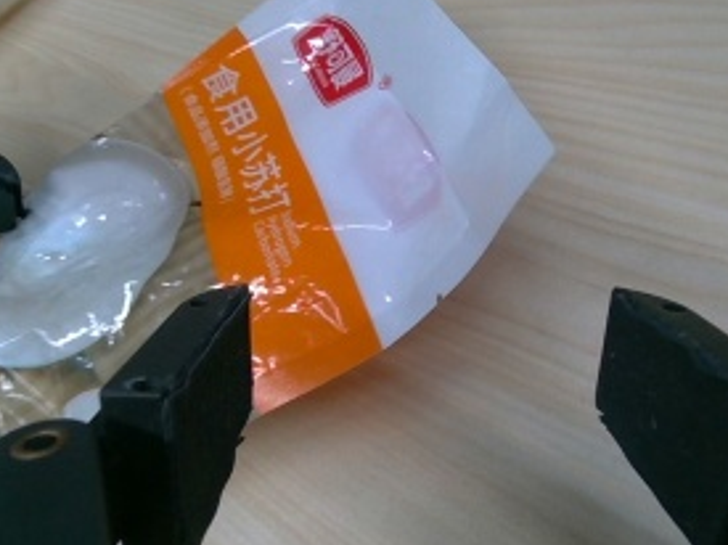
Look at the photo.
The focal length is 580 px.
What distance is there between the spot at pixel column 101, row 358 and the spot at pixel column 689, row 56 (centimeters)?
21.0
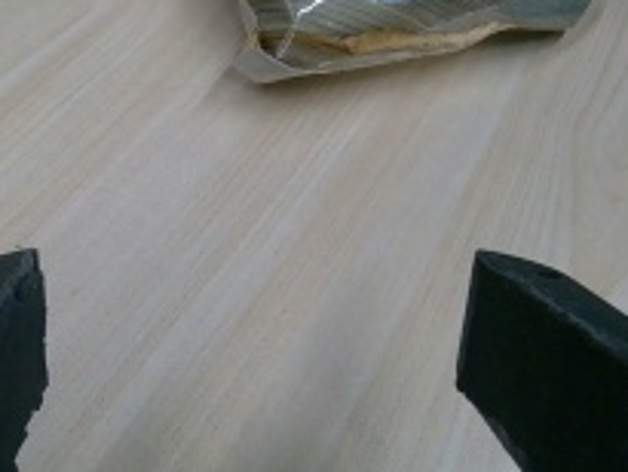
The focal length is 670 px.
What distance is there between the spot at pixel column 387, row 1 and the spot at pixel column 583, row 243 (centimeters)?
8.4
